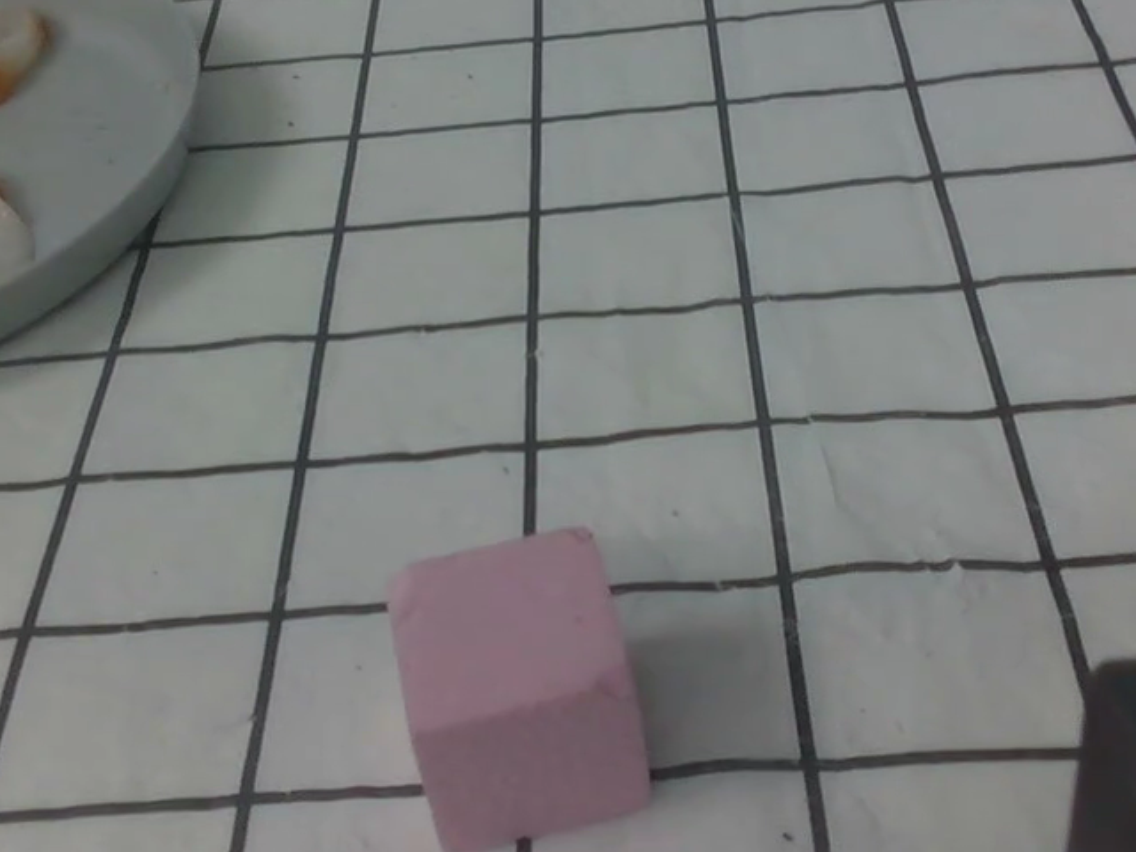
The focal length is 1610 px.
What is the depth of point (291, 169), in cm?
41.7
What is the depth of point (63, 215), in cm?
40.7
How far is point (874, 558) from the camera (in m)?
0.30
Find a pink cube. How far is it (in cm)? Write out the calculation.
Position in the image: (519, 689)
Edges: (483, 548), (551, 832)
Size in the image = √((551 - 483)² + (832 - 548)²) = 292 px
True size ≈ 4.7 cm
Distance = focal length × true size / size in the image = 1610 × 4.7 / 292 = 25.9 cm
